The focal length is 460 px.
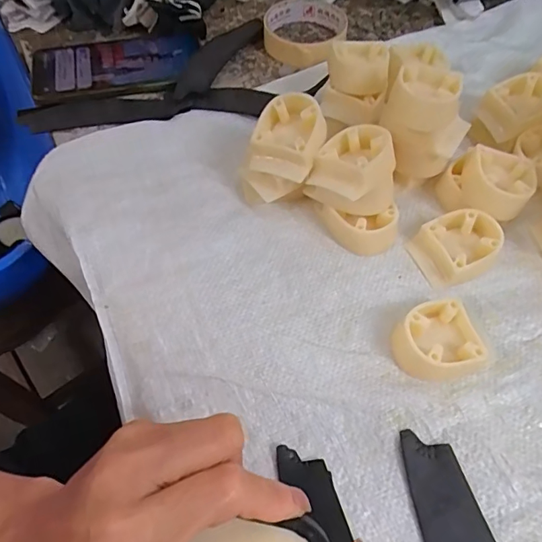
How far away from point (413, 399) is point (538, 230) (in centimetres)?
17.7

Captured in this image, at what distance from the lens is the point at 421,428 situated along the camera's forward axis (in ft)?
0.92

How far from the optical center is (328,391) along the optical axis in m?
0.29

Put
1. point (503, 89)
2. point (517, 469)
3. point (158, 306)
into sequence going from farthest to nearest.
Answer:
point (503, 89) > point (158, 306) > point (517, 469)

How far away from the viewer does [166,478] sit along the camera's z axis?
167mm

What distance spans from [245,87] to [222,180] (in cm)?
12.0

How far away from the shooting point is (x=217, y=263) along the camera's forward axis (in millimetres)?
341

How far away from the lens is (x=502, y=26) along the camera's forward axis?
489mm

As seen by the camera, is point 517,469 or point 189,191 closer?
point 517,469

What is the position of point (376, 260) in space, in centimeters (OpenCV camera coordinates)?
(7.9, -0.8, 34.6)

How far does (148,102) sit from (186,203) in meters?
0.13

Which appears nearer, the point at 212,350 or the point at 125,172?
the point at 212,350

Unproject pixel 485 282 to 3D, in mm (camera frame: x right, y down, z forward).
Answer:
(155, 9, 335)

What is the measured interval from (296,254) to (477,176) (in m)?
0.15

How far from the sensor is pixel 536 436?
0.910 feet

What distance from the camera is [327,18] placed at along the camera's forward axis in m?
0.50

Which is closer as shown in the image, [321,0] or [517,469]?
[517,469]

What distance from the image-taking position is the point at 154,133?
16.15 inches

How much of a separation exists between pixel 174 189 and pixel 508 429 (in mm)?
291

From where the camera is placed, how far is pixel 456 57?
465 millimetres

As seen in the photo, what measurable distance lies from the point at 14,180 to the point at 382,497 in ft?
2.30

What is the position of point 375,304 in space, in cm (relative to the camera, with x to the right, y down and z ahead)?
(7.4, 2.3, 32.6)

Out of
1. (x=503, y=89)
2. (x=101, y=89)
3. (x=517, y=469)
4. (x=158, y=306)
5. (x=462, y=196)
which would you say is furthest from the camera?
(x=101, y=89)
